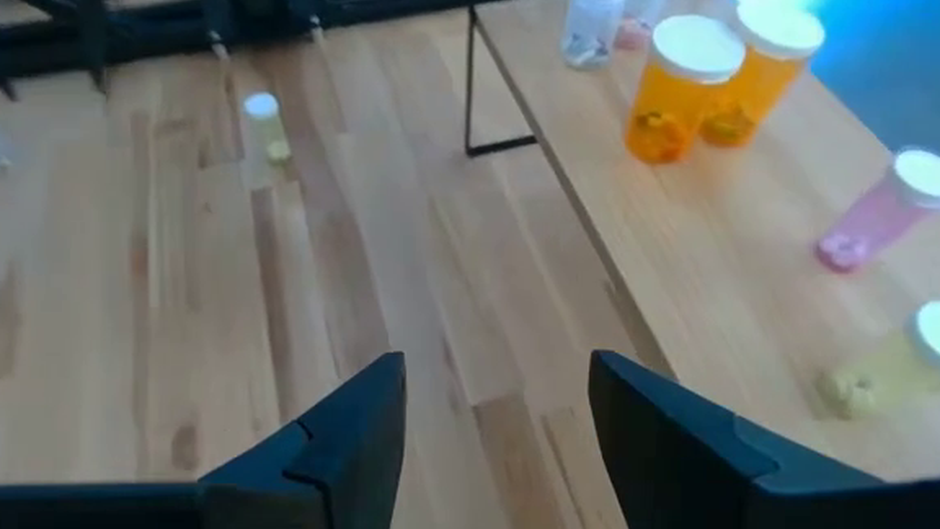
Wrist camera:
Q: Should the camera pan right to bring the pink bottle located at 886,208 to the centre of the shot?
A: Yes.
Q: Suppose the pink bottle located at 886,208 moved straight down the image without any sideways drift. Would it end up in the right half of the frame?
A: Yes.
